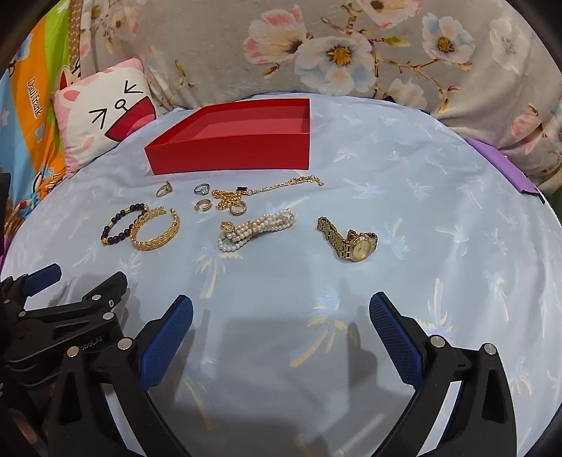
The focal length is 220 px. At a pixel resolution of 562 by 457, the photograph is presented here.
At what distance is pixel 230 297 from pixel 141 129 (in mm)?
626

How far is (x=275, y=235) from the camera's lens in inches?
7.42

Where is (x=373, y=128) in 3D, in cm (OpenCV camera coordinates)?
(18.2, -21.4, 36.8)

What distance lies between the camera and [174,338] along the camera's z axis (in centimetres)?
8.5

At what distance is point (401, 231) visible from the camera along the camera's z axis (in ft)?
0.603

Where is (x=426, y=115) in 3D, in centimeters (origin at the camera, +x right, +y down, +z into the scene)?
(37.2, -31.3, 40.6)

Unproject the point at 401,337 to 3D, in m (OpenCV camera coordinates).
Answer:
(0.049, 0.042, 0.073)

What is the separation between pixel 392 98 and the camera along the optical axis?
47.6 cm

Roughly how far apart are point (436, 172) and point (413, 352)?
32.0cm

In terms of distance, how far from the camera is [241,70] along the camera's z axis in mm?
491

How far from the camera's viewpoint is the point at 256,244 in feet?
0.597

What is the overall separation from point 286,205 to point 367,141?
23.1 centimetres

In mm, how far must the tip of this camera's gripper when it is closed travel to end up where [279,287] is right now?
23

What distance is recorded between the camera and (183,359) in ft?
0.370

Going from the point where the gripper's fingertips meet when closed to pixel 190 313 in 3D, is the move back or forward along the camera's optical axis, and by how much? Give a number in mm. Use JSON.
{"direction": "back", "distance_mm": 20}

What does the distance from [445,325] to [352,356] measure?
3.03 inches

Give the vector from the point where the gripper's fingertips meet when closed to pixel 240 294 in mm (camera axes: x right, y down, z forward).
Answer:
(-31, 4, 19)

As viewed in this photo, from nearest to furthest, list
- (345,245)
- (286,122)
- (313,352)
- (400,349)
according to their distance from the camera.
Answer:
(400,349), (313,352), (345,245), (286,122)

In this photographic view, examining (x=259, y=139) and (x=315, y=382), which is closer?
(x=315, y=382)

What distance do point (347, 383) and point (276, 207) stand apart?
0.165 meters

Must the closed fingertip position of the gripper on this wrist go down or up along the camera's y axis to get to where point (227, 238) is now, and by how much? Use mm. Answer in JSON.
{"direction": "up", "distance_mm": 35}

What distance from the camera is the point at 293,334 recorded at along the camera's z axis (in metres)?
0.126

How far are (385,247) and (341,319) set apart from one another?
0.078m

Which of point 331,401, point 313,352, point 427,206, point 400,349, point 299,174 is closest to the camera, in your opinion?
point 400,349

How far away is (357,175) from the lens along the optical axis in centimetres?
25.5

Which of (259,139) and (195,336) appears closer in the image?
(195,336)

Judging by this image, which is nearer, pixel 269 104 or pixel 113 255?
pixel 113 255
